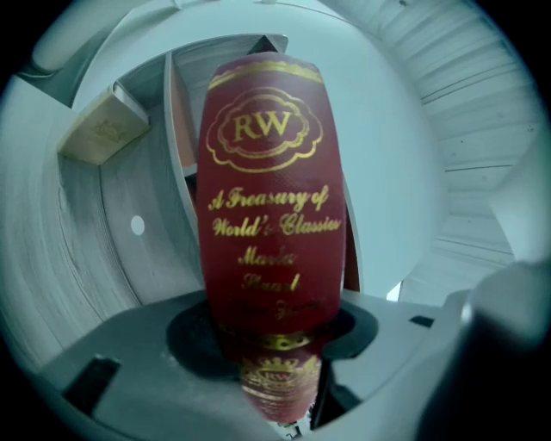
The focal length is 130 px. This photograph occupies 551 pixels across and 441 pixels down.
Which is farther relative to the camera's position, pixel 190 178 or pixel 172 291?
pixel 172 291

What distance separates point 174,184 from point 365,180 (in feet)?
1.717

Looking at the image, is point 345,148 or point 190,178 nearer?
point 190,178

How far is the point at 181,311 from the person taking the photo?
54 mm

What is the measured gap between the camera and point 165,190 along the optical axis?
9.73 inches

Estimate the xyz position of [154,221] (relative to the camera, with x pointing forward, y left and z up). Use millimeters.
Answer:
(246, 290, -2)

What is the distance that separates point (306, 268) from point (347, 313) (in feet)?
0.145

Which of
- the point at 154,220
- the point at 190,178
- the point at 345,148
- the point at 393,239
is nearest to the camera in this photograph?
the point at 190,178

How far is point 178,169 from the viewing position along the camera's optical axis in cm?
13.1

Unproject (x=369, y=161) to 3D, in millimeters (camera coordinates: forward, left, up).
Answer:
(346, -307, 194)

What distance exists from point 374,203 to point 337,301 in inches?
16.81

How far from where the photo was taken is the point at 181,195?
0.136 m

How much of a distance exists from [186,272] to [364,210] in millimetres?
523

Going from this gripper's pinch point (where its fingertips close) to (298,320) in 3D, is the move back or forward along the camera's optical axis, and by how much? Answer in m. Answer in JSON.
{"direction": "back", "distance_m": 0.055}

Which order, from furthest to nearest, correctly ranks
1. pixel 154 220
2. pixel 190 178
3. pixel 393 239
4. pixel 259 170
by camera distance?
pixel 393 239 > pixel 154 220 > pixel 190 178 > pixel 259 170

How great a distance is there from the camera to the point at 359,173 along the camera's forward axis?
0.339 meters

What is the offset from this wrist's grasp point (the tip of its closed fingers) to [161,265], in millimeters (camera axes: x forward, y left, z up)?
(144, 293, -59)

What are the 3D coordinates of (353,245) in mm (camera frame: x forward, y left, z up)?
(192, -127, -39)

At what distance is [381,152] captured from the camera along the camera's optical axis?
357mm

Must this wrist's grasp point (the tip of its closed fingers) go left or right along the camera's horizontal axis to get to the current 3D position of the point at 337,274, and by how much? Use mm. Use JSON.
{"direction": "right", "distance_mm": 24}

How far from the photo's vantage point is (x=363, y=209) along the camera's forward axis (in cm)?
35.2

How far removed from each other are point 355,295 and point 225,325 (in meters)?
0.083

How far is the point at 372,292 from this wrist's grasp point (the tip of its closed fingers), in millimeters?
532

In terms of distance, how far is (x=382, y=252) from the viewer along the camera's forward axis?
1.296 feet

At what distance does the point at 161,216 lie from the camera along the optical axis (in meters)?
0.249

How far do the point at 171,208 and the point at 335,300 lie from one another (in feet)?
1.120
